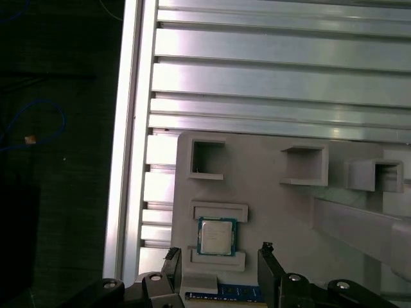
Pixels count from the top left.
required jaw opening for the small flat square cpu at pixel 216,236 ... 3.8cm
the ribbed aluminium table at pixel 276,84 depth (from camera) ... 27.8cm
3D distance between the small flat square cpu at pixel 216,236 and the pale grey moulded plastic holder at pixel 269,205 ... 6.4cm
